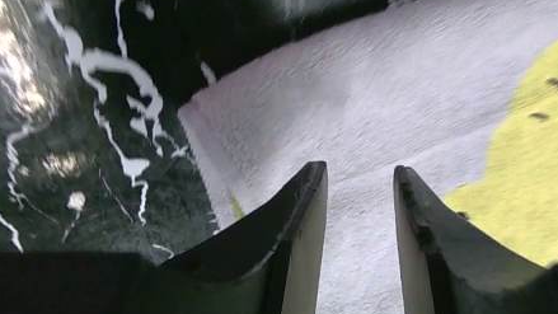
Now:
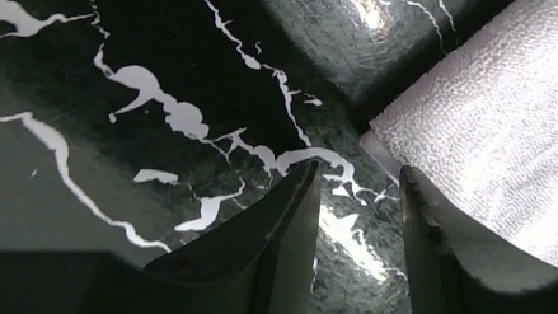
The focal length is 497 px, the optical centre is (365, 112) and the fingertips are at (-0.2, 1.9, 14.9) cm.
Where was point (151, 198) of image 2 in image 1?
out of view
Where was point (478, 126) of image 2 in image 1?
[293, 123]
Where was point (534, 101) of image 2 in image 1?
[348, 123]
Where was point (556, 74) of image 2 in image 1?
[373, 104]
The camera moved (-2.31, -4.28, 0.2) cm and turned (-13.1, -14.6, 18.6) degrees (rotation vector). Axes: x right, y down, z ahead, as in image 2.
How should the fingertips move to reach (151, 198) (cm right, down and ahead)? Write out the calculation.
Match in image 1: out of view, so can't triangulate
Depth: about 13.8 cm
Right of the camera = (x - centre x) * depth / focal length = (151 - 365) * 13.8 / 497 = -5.9 cm
Down from the camera = (y - centre y) * depth / focal length = (198 - 112) * 13.8 / 497 = 2.4 cm
From the fingertips = (right, down, depth) - fingertips = (-5.9, 2.4, 13.8) - (-0.2, 1.9, 14.9) = (-5.7, 0.5, -1.1) cm
Between the fingers? no
